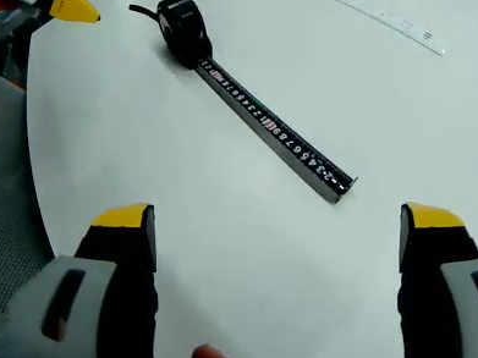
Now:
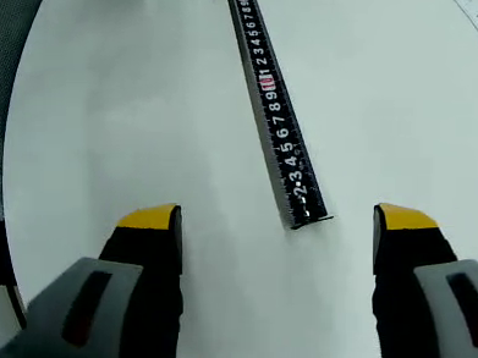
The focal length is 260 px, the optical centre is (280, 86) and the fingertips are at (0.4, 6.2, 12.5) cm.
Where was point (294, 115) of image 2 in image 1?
[298, 135]
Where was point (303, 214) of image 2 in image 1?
[339, 188]
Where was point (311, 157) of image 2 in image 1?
[323, 153]
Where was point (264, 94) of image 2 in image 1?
[272, 132]
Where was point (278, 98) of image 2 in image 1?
[282, 130]
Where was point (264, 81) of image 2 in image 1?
[267, 124]
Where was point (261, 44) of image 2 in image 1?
[250, 102]
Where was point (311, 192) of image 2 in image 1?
[335, 173]
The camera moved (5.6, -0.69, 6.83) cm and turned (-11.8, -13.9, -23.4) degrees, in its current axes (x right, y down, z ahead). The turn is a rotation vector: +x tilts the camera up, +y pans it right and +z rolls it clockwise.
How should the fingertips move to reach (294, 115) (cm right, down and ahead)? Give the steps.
In image 1: (298, 135)
Lens distortion: small
Without the rotation = (298, 135) rotated by (11.8, 13.9, 23.4) degrees = (350, 99)
Shift in x = 350 - 294 = 56 px
Pixels from centre = 350 - 280 = 70 px
Depth = (focal length * move right - pixels from centre * move ahead) / shift = (260 * 5.6 - 70 * 6.83) / 56 = (1456 - 478.1) / 56 = 977.9 / 56 = 17.5 cm
Right of the camera = (x - centre x) * depth / focal length = (294 - 280) * 17.5 / 260 = 0.9 cm
Down from the camera = (y - centre y) * depth / focal length = (115 - 86) * 17.5 / 260 = 2.0 cm
Offset = (right, down, depth) - fingertips = (0.9, 2.0, 17.5) - (0.4, 6.2, 12.5) = (0.5, -4.2, 5.0) cm
Would closing now pinch that exact spot? no
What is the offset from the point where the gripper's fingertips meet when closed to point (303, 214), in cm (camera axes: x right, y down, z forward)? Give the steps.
In image 1: (339, 188)
Lens distortion: noticeable, but triangulation still works here
Without the rotation = (339, 188) rotated by (11.8, 13.9, 23.4) degrees = (366, 163)
Shift in x = 366 - 303 = 63 px
Pixels from centre = 366 - 280 = 86 px
Depth = (focal length * move right - pixels from centre * move ahead) / shift = (260 * 5.6 - 86 * 6.83) / 63 = (1456 - 587.38) / 63 = 868.62 / 63 = 13.8 cm
Right of the camera: about 1.4 cm
Down from the camera: about 7.4 cm
Offset = (right, down, depth) - fingertips = (1.4, 7.4, 13.8) - (0.4, 6.2, 12.5) = (1.0, 1.2, 1.3) cm
Would closing now pinch that exact spot? maybe
